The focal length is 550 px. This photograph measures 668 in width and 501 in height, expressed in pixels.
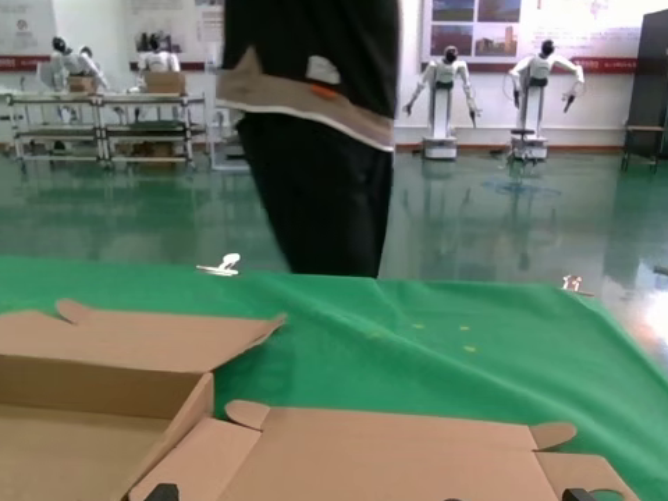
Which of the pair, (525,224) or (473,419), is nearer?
(473,419)

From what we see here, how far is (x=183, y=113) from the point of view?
5570 mm

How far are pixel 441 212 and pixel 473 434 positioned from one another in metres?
3.594

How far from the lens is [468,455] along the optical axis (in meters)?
0.444

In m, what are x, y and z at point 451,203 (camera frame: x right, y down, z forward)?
(0.903, -0.355, 4.180)

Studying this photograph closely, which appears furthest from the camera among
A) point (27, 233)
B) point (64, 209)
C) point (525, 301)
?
point (64, 209)

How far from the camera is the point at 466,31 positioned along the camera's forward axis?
5617 millimetres

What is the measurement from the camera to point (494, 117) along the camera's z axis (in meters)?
5.829

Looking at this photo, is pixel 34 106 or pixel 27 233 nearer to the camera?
pixel 27 233

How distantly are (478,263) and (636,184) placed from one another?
9.264 ft

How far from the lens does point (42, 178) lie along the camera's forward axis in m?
5.125

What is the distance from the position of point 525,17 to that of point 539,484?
6.000 meters

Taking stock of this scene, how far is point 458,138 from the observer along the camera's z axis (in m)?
5.893

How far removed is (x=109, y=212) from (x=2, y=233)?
72.0cm

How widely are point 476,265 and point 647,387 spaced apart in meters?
2.491

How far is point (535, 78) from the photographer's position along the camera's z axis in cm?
503.0

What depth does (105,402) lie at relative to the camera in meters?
0.515

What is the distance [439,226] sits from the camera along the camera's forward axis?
365.9 centimetres

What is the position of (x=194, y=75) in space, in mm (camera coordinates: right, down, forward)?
(-1506, -1883, 6023)

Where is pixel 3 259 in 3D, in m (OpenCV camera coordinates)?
(-0.571, 0.016, 0.955)

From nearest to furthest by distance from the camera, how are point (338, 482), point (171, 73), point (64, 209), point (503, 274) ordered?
1. point (338, 482)
2. point (503, 274)
3. point (64, 209)
4. point (171, 73)

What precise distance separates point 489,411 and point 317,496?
0.215 metres

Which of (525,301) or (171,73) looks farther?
(171,73)
